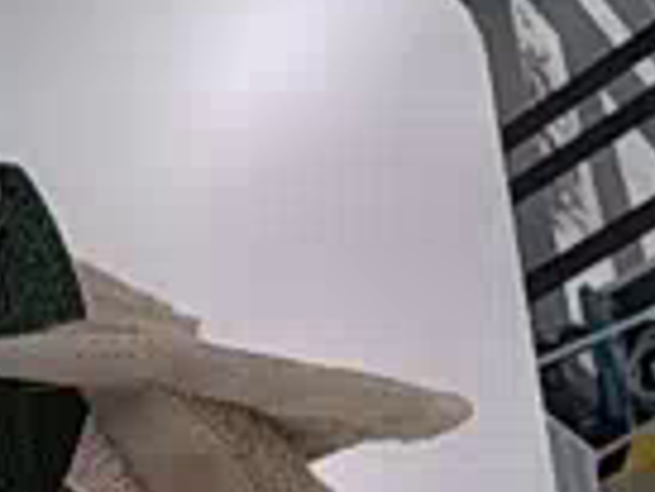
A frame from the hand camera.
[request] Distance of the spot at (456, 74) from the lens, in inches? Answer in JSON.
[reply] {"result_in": 28.5}
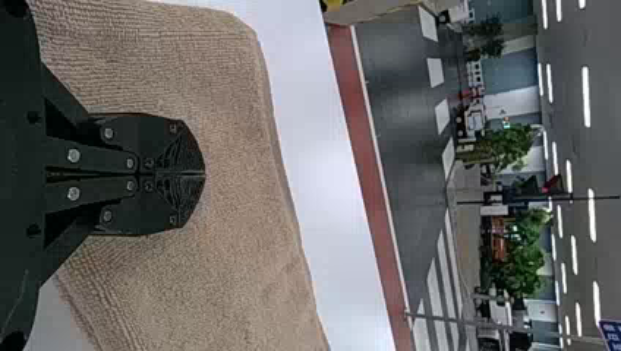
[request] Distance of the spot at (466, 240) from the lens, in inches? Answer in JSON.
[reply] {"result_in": 303.4}
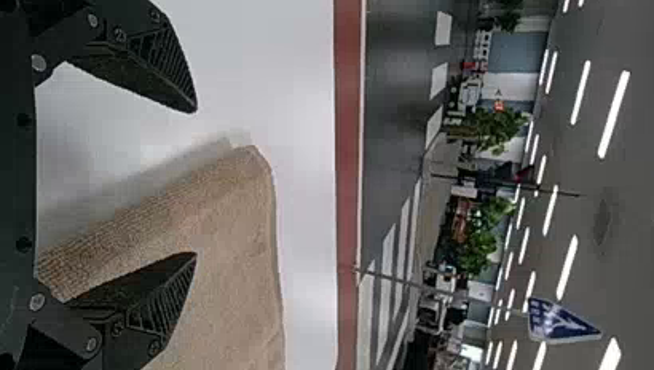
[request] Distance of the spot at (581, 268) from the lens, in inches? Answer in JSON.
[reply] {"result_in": 212.7}
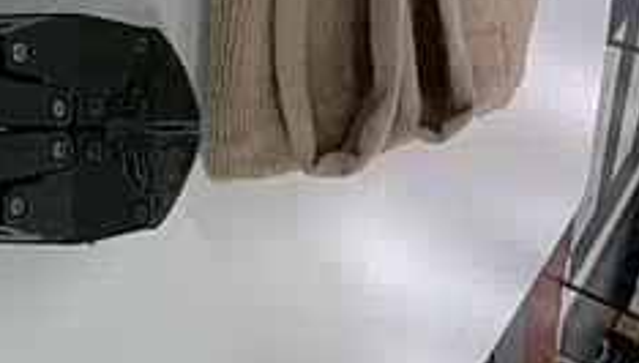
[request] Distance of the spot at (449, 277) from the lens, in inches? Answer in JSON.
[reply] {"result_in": 21.4}
